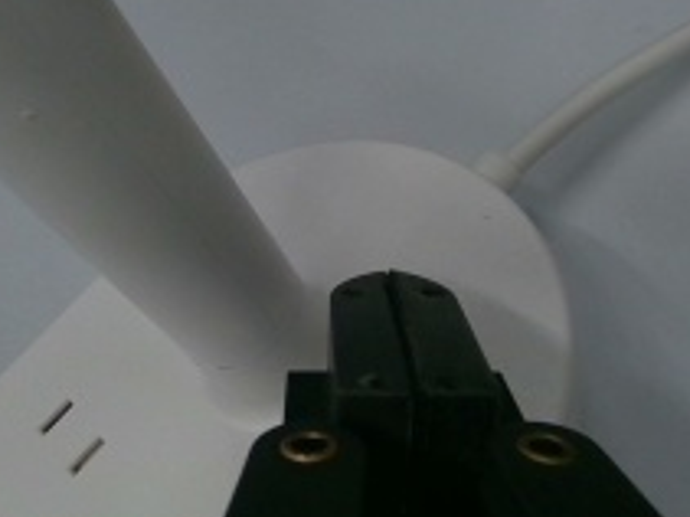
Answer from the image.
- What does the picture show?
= It shows a black gripper in front of a white object with a round base, a thick post and a cable, on a pale grey surface.
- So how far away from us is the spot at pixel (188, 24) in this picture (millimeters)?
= 261
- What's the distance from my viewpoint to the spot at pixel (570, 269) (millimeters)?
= 154
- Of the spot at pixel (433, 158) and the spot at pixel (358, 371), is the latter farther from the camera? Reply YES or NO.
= NO
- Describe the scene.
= A closed black gripper points toward a round white base with a thick white post rising from it. A white cable leaves the base at the upper right, and a flat white piece with two narrow slots is at the lower left. Everything rests on a plain, pale bluish-grey surface.
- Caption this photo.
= Black gripper over a white base
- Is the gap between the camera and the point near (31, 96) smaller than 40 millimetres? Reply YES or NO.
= NO
